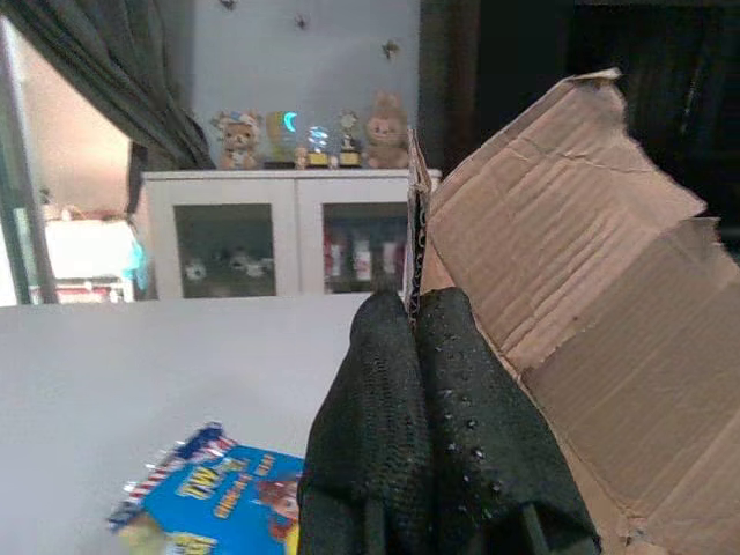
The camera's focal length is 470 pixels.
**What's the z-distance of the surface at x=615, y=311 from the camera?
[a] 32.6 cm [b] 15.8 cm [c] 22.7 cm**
[b] 15.8 cm

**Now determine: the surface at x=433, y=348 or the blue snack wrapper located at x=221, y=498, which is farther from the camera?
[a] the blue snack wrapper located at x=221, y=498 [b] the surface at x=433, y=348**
[a] the blue snack wrapper located at x=221, y=498

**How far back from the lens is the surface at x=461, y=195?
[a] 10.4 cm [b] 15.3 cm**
[b] 15.3 cm

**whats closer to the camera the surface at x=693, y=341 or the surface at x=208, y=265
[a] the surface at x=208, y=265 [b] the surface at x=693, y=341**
[b] the surface at x=693, y=341

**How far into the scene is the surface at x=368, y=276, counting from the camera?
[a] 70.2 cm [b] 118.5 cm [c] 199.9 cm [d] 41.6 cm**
[b] 118.5 cm

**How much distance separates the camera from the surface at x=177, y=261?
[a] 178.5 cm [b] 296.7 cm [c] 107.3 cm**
[c] 107.3 cm

